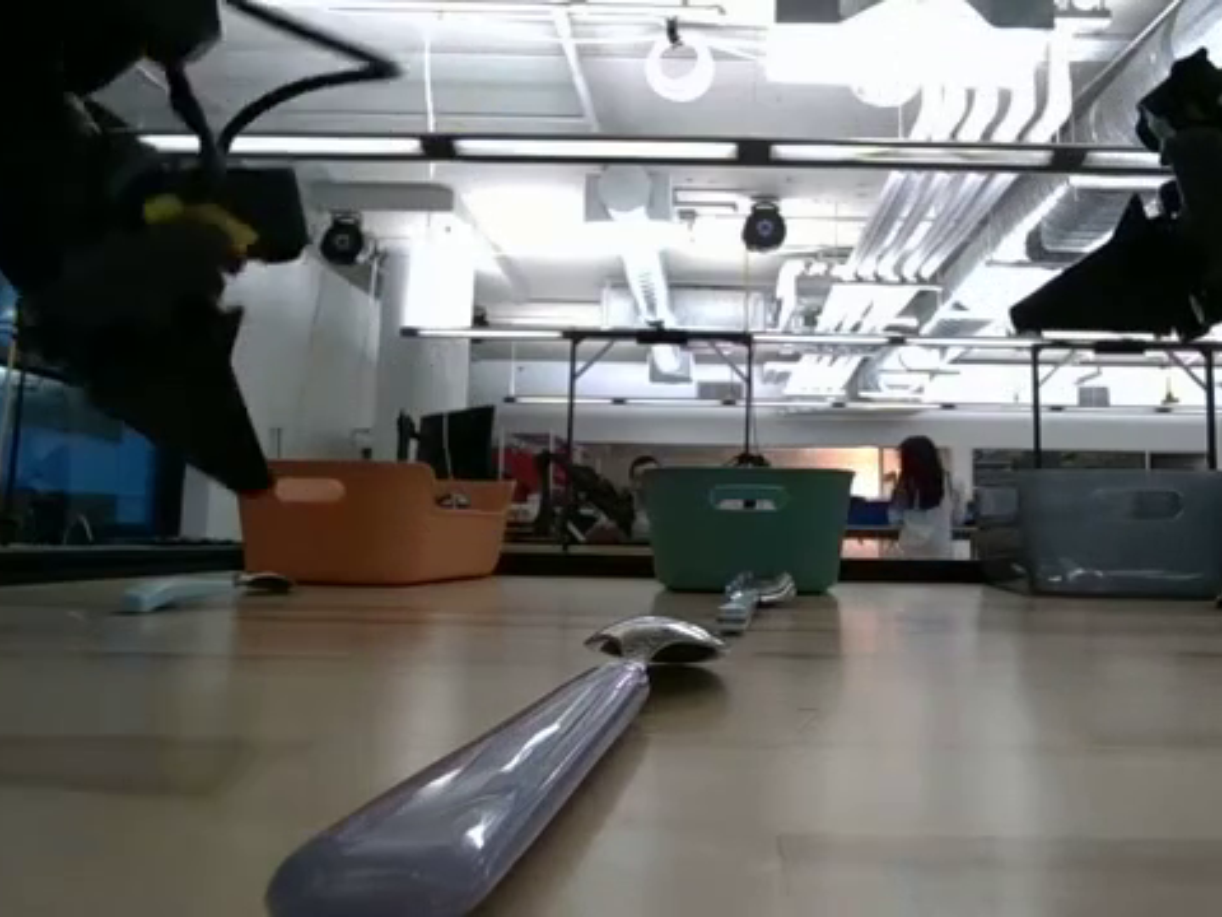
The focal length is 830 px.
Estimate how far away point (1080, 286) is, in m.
0.40
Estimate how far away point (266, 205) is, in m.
0.35
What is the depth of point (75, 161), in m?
0.31
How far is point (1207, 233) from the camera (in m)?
0.31
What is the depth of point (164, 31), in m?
0.29
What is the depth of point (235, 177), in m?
0.34
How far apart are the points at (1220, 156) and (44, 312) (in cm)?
40.3
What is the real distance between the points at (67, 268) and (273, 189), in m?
0.11
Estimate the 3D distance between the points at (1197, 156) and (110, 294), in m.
0.38
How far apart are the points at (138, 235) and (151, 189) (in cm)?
7.4
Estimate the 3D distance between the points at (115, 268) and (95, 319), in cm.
1.7
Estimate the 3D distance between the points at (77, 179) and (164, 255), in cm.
8.1
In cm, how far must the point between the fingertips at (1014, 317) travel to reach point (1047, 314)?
1.9
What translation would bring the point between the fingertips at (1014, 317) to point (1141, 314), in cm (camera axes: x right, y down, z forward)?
4.2, 0.7, -4.6
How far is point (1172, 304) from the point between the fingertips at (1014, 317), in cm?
7.9
